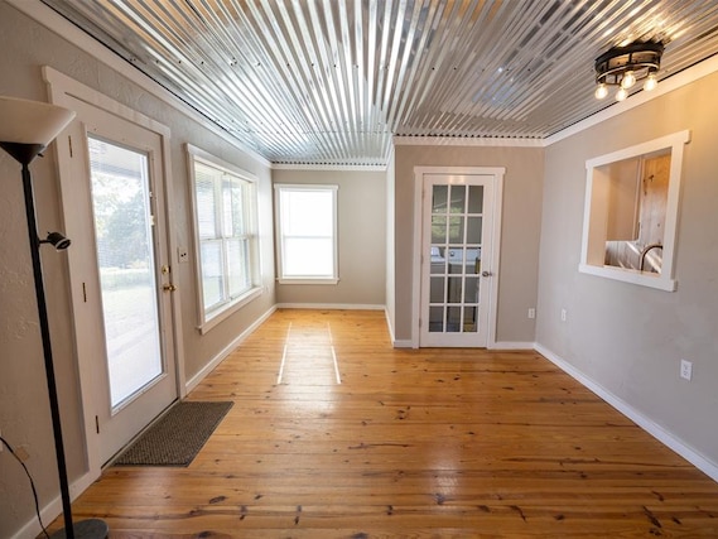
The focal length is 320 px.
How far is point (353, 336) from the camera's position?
438 centimetres

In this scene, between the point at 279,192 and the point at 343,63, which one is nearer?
the point at 343,63

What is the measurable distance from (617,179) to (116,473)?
4.37 metres

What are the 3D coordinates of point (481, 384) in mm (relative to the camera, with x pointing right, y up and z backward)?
(1154, -1073, -2991)

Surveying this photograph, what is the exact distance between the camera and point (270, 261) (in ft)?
17.9

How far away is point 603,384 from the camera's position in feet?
8.92

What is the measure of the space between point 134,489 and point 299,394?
1248 mm

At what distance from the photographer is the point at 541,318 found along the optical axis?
3.68m

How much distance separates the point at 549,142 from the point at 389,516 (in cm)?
376

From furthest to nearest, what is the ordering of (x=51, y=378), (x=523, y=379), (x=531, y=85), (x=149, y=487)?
(x=523, y=379) → (x=531, y=85) → (x=149, y=487) → (x=51, y=378)

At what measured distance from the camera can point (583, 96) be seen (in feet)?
8.05

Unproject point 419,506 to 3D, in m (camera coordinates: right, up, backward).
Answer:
(0.32, -1.24, -1.69)

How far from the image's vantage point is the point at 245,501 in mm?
1749

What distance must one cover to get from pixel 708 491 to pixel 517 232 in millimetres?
2555

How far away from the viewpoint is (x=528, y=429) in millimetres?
2315

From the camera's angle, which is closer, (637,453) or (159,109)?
(637,453)

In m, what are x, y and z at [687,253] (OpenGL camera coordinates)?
(2.10, 0.11, -1.99)

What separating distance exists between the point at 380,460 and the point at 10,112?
233 cm

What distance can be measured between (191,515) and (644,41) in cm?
347

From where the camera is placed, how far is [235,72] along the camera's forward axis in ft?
7.30

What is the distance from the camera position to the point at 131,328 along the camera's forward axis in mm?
2259

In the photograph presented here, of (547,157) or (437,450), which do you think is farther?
(547,157)

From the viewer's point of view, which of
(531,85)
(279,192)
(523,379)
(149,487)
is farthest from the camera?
(279,192)
